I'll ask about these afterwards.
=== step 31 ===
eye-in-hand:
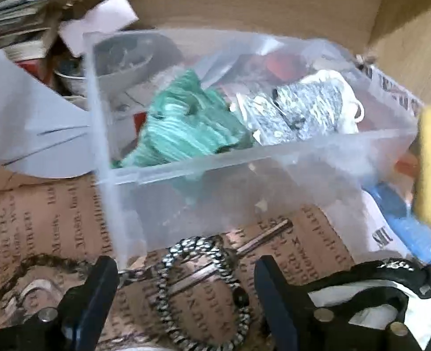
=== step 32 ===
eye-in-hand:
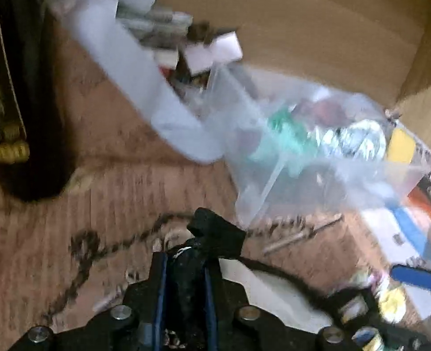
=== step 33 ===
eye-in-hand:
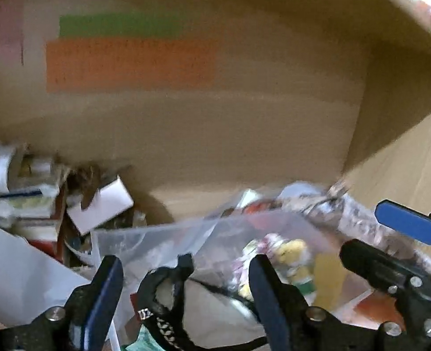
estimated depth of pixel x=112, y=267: 10 cm
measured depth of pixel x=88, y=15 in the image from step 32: 19 cm
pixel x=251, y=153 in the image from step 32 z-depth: 21 cm
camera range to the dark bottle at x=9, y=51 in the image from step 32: 12 cm
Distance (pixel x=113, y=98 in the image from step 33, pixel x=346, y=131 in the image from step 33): 42 cm
